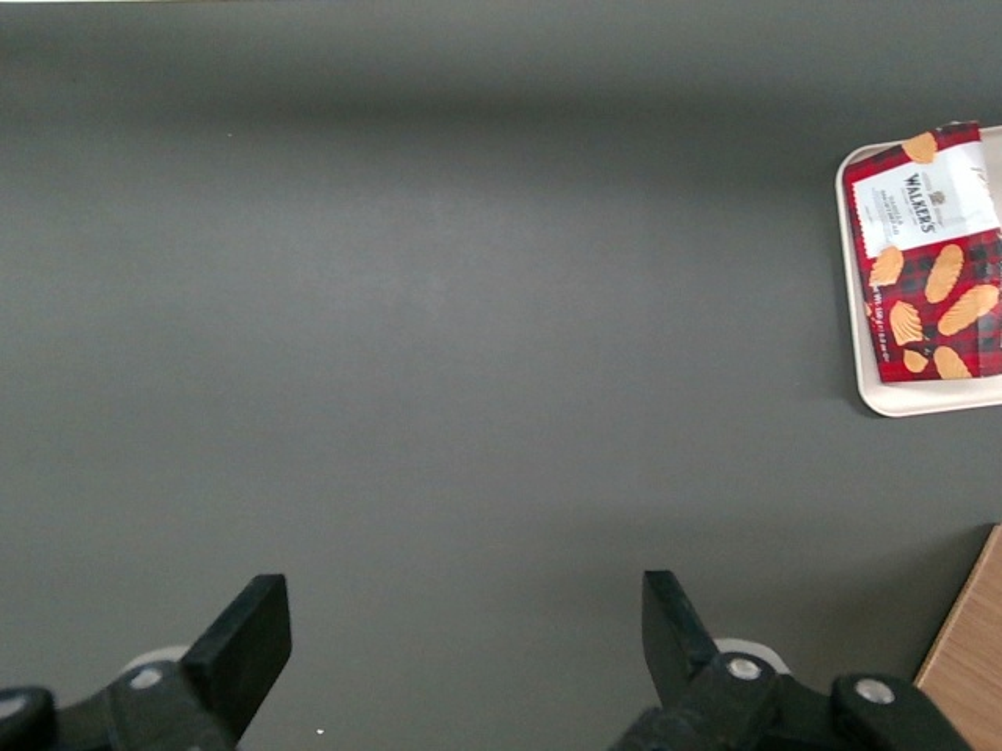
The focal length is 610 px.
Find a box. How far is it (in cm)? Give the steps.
Location: (927, 258)
Edge pixels: (919, 135), (919, 413)
Apparent size = 413 - 135 = 278 px
Physical size: about 26.2 cm
Distance = focal length * physical size / apparent size = 610 * 26.2 / 278 = 57.5 cm
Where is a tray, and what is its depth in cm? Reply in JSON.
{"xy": [877, 391], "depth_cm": 59.7}
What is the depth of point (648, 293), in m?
0.609
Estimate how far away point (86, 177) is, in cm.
63.6
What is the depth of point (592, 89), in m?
0.604
